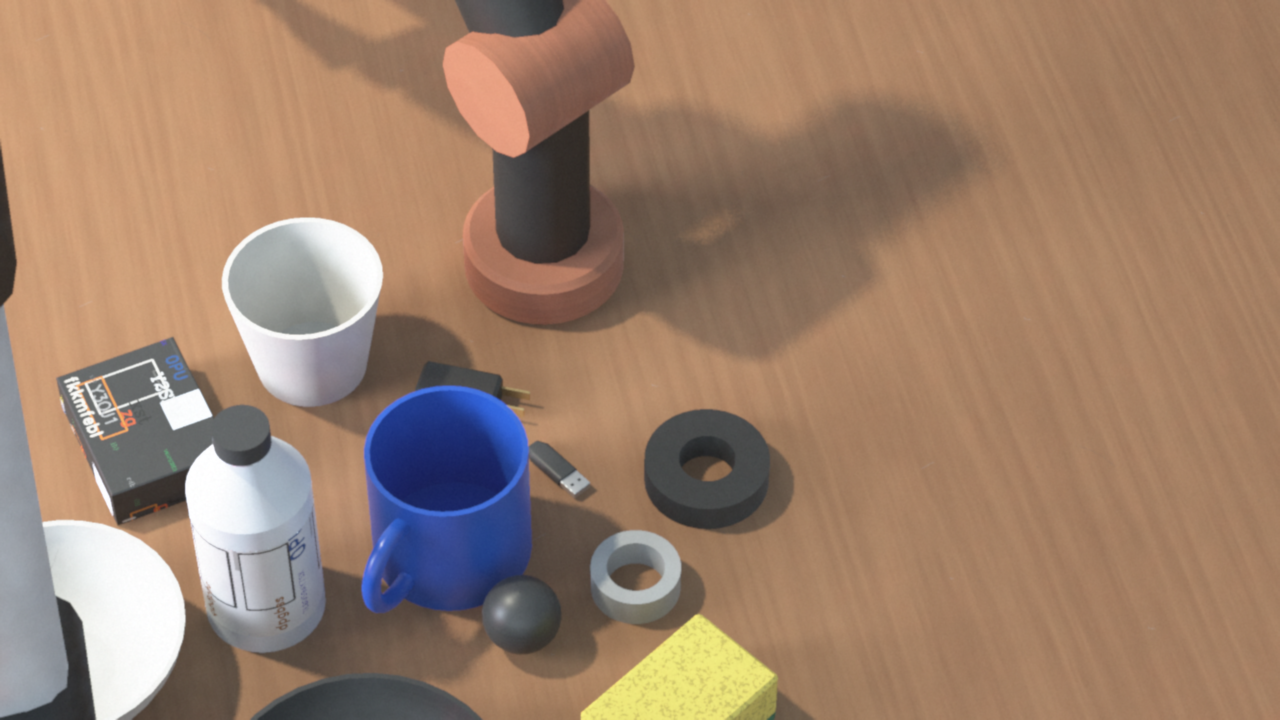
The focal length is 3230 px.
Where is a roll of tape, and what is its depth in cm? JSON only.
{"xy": [706, 496], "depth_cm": 179.4}
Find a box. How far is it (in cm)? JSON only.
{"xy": [138, 426], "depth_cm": 181.0}
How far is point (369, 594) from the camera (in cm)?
171.1
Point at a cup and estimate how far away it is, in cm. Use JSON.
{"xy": [305, 299], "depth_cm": 188.0}
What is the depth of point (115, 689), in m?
1.729
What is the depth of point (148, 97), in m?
2.010
